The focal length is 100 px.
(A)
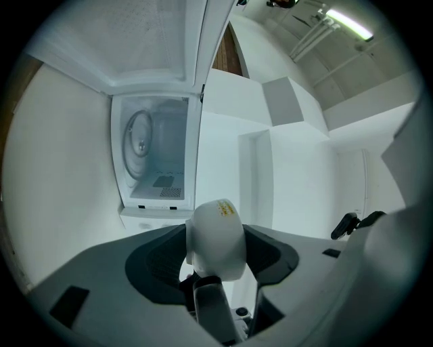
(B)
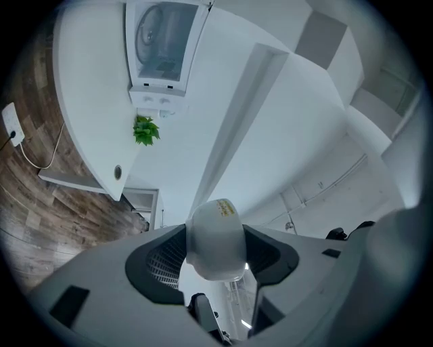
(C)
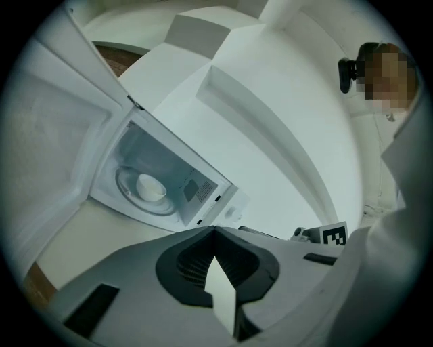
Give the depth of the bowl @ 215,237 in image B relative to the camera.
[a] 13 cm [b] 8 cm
[b] 8 cm
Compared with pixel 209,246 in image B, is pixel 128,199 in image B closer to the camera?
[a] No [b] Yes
[a] No
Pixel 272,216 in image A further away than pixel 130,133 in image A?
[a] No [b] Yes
[b] Yes
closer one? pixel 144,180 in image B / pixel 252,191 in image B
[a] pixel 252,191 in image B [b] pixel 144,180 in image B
[b] pixel 144,180 in image B
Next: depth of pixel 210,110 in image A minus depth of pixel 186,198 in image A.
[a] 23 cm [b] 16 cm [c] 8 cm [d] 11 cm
[b] 16 cm
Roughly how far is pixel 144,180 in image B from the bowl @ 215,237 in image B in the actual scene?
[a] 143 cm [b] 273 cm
[a] 143 cm
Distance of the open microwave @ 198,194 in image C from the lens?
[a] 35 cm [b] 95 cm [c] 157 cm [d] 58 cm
[a] 35 cm
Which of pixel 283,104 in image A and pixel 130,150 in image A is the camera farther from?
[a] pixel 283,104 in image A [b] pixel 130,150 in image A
[a] pixel 283,104 in image A
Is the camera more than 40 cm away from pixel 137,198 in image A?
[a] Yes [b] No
[b] No
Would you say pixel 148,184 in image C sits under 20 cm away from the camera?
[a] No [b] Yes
[a] No
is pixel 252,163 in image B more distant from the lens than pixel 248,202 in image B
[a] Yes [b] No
[b] No
